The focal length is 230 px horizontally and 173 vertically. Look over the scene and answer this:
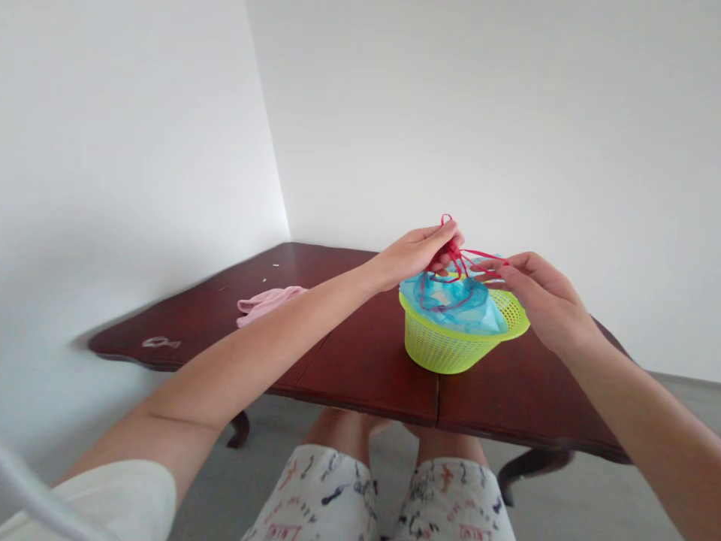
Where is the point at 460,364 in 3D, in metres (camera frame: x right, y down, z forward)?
(0.207, 0.256, 0.460)

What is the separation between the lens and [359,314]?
0.712m

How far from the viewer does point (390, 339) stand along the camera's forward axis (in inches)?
24.54

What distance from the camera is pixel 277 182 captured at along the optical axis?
3.728 feet

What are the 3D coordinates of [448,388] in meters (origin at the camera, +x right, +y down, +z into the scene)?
(0.191, 0.338, 0.484)

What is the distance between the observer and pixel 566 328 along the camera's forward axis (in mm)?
196

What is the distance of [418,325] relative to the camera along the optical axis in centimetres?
43.2

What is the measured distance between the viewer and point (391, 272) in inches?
10.43

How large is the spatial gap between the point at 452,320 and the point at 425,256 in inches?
5.98

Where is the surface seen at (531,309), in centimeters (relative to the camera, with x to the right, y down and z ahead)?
(17.4, 5.3, 21.6)

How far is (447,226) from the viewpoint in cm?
27.4

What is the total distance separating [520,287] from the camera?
0.225 m

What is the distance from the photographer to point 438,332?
396mm
